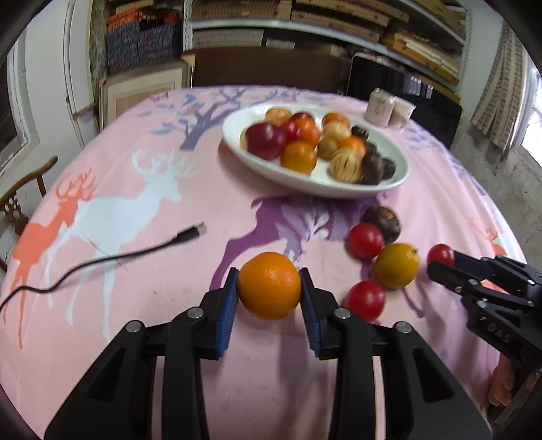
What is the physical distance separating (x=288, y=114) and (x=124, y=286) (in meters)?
0.307

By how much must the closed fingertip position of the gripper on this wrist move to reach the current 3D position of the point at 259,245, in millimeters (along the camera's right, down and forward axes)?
(-6, -17, 38)

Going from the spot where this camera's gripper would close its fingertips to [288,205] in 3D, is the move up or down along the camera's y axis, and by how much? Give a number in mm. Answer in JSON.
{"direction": "up", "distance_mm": 52}

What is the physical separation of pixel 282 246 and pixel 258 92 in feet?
1.576

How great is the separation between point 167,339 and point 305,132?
240 mm

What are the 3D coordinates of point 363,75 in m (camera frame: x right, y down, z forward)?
(0.519, -0.803, 0.835)

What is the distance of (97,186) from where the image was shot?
7.39 inches

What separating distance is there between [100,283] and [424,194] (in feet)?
1.318

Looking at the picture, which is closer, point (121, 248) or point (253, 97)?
point (121, 248)

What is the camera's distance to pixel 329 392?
94 mm

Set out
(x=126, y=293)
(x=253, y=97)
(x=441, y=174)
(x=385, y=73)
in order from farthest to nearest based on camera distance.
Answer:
(x=385, y=73)
(x=253, y=97)
(x=441, y=174)
(x=126, y=293)

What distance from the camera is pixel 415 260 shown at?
0.423ft

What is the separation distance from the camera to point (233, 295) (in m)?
0.097

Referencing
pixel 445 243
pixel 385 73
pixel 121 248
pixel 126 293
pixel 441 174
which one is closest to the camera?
pixel 126 293

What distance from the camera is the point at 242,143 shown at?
0.726 feet

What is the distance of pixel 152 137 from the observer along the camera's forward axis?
0.908 feet

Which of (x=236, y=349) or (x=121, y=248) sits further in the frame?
(x=121, y=248)

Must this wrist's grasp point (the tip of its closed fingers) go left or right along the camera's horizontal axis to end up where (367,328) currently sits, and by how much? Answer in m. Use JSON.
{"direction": "right", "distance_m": 0.036}

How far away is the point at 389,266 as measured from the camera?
5.32 inches

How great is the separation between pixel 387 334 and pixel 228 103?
48.0 centimetres

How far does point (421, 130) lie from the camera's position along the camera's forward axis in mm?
467

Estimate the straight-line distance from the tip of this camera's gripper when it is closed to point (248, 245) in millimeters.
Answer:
43

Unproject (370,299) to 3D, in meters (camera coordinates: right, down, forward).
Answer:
(0.066, 0.049, 0.117)

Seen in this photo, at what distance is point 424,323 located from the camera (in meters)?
0.124

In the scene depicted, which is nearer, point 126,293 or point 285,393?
point 285,393

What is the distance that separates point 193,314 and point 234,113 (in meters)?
0.279

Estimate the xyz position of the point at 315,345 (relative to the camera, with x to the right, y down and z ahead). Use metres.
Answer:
(0.018, 0.046, 0.068)
